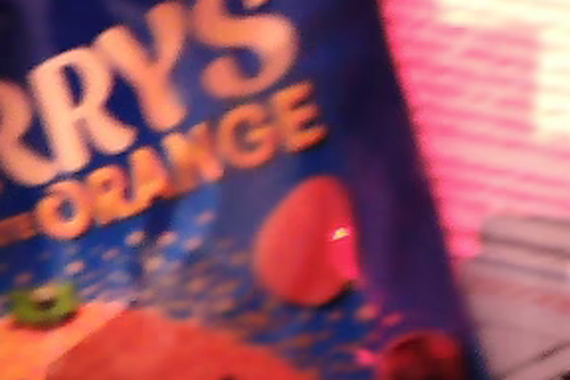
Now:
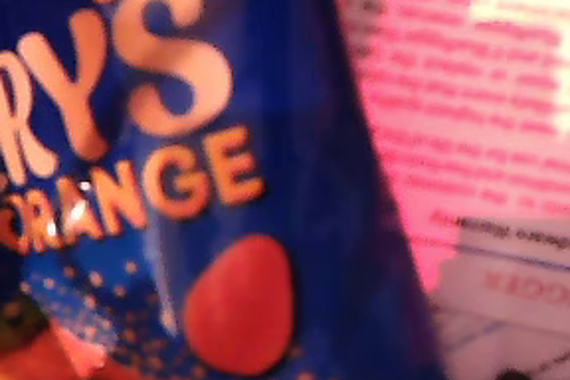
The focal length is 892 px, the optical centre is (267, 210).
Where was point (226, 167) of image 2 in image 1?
moved
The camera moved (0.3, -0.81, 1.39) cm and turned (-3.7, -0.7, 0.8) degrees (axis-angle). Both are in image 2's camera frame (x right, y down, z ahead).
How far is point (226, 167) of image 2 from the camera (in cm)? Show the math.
Same point in image 1: it moved, so can't triangulate
Depth ≈ 9.8 cm
